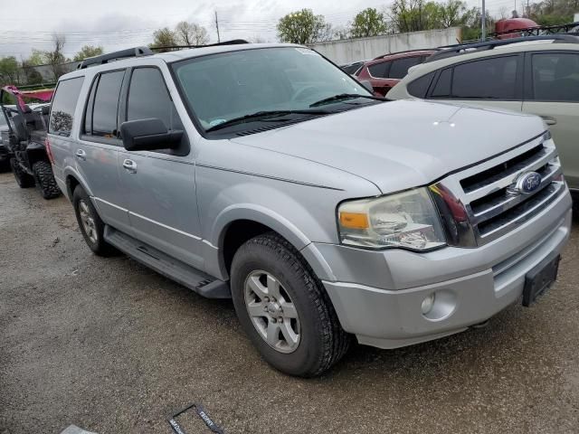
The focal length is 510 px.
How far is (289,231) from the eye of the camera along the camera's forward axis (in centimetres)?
243

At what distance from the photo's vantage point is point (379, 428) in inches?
95.2

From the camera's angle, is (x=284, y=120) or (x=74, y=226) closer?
(x=284, y=120)

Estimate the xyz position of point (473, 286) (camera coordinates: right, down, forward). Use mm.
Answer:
(807, 303, 2223)

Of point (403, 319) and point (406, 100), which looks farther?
point (406, 100)

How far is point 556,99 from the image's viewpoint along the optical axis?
4383 mm

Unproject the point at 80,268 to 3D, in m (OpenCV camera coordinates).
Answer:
(-2.14, 0.52, 5.20)

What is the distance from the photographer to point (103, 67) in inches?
176

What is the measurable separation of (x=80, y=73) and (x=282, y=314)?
3.61m

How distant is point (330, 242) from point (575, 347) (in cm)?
161

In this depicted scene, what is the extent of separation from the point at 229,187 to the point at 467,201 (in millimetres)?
1244

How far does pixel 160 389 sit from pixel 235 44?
2538 mm

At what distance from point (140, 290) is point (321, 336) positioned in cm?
238

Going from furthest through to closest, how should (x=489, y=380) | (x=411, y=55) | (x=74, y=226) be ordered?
(x=411, y=55) > (x=74, y=226) > (x=489, y=380)

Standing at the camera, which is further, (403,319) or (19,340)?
(19,340)

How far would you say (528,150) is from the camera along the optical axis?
8.72ft

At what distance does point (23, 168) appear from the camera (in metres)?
10.0

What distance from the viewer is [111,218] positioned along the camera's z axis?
445 cm

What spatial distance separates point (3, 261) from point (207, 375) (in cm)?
396

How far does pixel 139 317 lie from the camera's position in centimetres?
388

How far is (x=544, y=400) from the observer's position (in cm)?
244

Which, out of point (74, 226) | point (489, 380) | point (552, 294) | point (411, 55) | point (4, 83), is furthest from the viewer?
point (4, 83)

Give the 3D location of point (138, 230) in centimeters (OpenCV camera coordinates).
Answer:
(-118, 10, 396)
